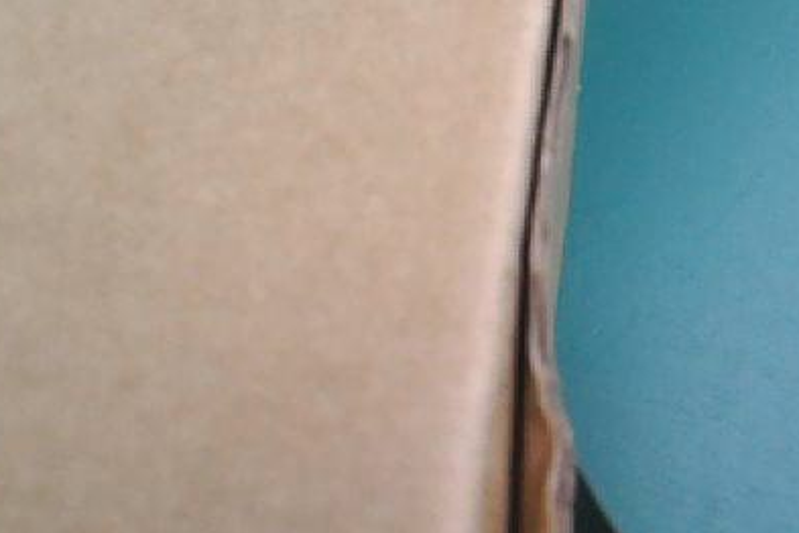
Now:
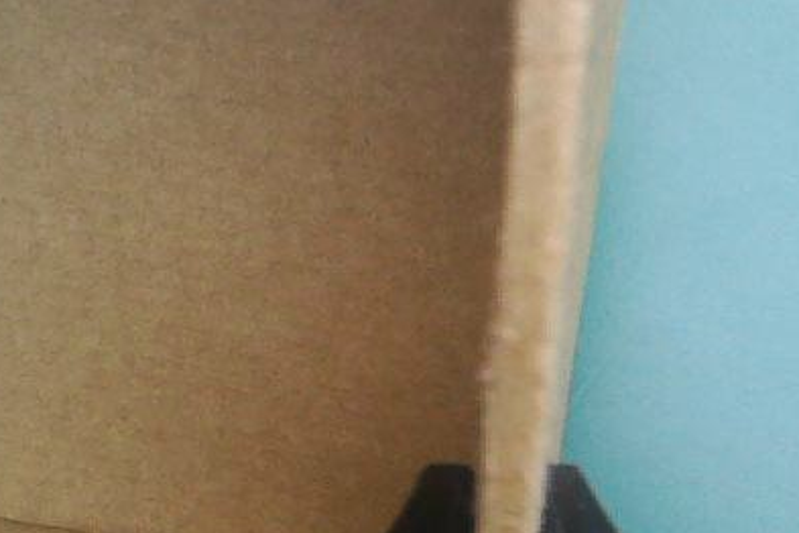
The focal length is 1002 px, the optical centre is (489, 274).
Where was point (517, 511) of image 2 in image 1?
moved
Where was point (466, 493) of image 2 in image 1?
on the gripper
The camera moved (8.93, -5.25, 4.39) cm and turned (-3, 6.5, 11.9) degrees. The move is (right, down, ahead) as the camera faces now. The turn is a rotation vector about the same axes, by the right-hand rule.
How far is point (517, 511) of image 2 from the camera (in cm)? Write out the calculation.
In image 1: it moved, so can't triangulate
Depth by eye ≈ 8.9 cm
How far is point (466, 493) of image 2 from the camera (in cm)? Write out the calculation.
In image 1: it moves with the camera, so can't triangulate
Depth by eye ≈ 10.9 cm
